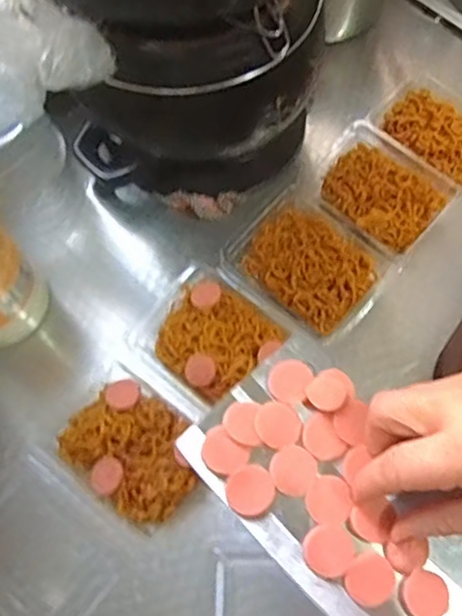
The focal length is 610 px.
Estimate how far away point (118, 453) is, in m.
0.407
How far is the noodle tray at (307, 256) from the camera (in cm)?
48.1
